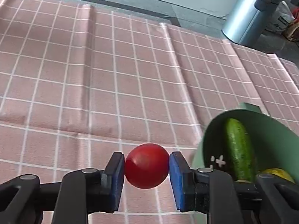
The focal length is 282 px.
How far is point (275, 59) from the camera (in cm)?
71.1
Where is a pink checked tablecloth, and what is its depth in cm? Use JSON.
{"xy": [17, 74], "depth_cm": 35.9}
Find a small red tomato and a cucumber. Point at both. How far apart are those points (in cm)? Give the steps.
Small red tomato: at (147, 165), depth ≈ 14.8 cm
Cucumber: at (239, 150), depth ≈ 30.4 cm
Offset across the image ≈ 10.6 cm
Depth offset = 30.4 - 14.8 = 15.6 cm
Straight-line distance = sqrt(offset across the image^2 + depth offset^2) = sqrt(10.6^2 + 15.6^2) = 18.9 cm
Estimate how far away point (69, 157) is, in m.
0.30
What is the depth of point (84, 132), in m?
0.33
